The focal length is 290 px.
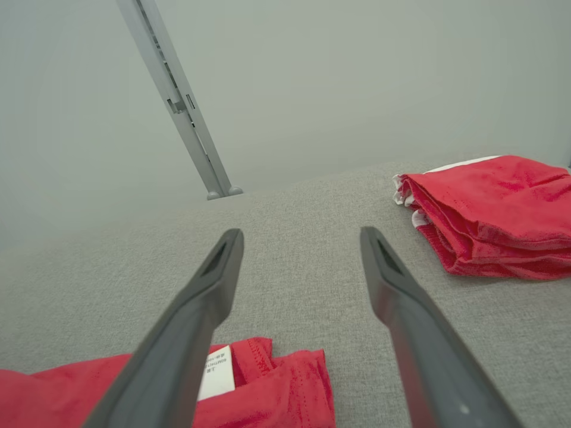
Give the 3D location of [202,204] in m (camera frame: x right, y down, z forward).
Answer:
(-0.140, -0.016, 0.493)

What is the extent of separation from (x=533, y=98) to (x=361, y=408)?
86.1 centimetres

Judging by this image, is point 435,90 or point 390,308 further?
point 435,90

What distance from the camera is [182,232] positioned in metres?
0.415

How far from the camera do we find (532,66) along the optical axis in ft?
2.132

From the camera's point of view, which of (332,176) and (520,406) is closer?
(520,406)

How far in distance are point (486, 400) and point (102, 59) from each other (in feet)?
2.914

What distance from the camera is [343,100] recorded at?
70.7 centimetres

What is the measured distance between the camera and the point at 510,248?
0.205 metres

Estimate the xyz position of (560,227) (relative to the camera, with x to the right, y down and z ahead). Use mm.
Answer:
(195, 10, 198)

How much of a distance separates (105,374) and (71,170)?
820 mm

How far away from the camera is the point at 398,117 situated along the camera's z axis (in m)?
0.724

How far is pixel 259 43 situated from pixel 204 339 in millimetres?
712

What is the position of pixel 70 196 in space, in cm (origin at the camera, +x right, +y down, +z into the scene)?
(-65.8, -5.4, 88.9)

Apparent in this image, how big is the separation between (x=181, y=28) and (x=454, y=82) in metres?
0.641

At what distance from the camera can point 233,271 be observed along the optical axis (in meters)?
0.093

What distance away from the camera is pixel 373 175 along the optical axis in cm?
42.3

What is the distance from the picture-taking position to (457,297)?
21.8cm

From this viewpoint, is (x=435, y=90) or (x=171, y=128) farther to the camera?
(x=171, y=128)

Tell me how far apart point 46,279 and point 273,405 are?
40.3 cm

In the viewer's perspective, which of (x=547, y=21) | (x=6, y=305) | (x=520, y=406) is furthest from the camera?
(x=547, y=21)

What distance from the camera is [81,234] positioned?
0.528 metres

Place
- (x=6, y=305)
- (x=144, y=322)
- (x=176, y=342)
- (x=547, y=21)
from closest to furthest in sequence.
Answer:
(x=176, y=342), (x=144, y=322), (x=6, y=305), (x=547, y=21)
